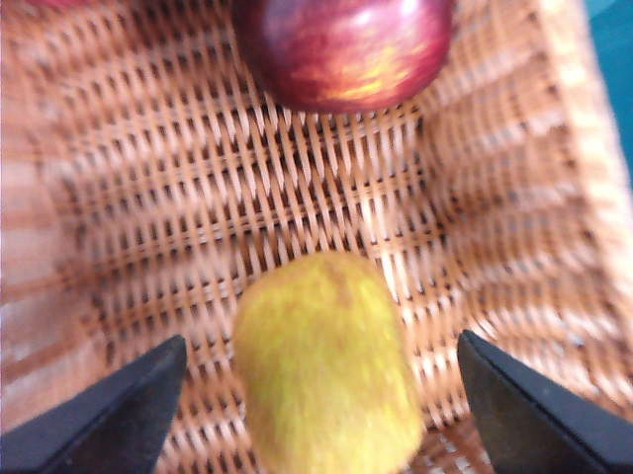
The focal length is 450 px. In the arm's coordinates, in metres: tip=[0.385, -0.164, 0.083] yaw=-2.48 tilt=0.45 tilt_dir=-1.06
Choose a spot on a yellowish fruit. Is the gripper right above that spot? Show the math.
Yellowish fruit: at (326, 366)
Where the gripper would land: (327, 345)
Gap right in the image ≈ -0.001 m
Gap up in the image ≈ -0.004 m
Image right, in the arm's axes = (cos(yaw), sin(yaw)) = (cos(-2.48), sin(-2.48)) = (-0.789, -0.614)
Image up, in the arm's axes = (-sin(yaw), cos(yaw)) = (0.614, -0.789)
Move = gap right × image right + gap up × image up = -0.001 × (-0.789, -0.614) + (-0.004) × (0.614, -0.789) = (-0.002, 0.004) m
Target = tip + move = (0.385, -0.164) + (-0.002, 0.004) = (0.383, -0.160) m
Length of the move = √((-0.002)² + 0.004²) = 0.004 m
Lined up (within 0.02 m)? 0.004 < 0.02, so yes
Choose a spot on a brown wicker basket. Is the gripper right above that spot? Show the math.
Brown wicker basket: at (149, 178)
Where the gripper would land: (327, 345)
Gap right in the image ≈ -0.061 m
Gap up in the image ≈ 0.055 m
Image right, in the arm's axes = (cos(yaw), sin(yaw)) = (cos(-2.48), sin(-2.48)) = (-0.789, -0.614)
Image up, in the arm's axes = (-sin(yaw), cos(yaw)) = (0.614, -0.789)
Move = gap right × image right + gap up × image up = -0.061 × (-0.789, -0.614) + 0.055 × (0.614, -0.789) = (0.082, -0.006) m
Target = tip + move = (0.385, -0.164) + (0.082, -0.006) = (0.467, -0.170) m
Length of the move = √(0.082² + (-0.006)²) = 0.082 m
Lined up (within 0.02 m)? 0.082 ≥ 0.02, so no
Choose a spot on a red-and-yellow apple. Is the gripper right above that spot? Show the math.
Red-and-yellow apple: at (341, 44)
Where the gripper would land: (327, 345)
Gap right in the image ≈ 0.004 m
Gap up in the image ≈ 0.080 m
Image right, in the arm's axes = (cos(yaw), sin(yaw)) = (cos(-2.48), sin(-2.48)) = (-0.789, -0.614)
Image up, in the arm's axes = (-sin(yaw), cos(yaw)) = (0.614, -0.789)
Move = gap right × image right + gap up × image up = 0.004 × (-0.789, -0.614) + 0.080 × (0.614, -0.789) = (0.046, -0.066) m
Target = tip + move = (0.385, -0.164) + (0.046, -0.066) = (0.431, -0.230) m
Length of the move = √(0.046² + (-0.066)²) = 0.080 m
Lined up (within 0.02 m)? 0.080 ≥ 0.02, so no
